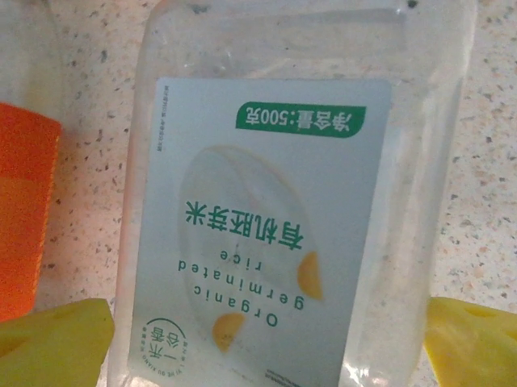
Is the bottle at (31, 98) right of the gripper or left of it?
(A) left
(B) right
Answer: A
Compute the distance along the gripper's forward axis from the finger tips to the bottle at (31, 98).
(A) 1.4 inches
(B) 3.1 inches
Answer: B
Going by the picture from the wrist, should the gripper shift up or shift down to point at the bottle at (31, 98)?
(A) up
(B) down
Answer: A
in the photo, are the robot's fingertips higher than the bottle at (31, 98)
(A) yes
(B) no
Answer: B
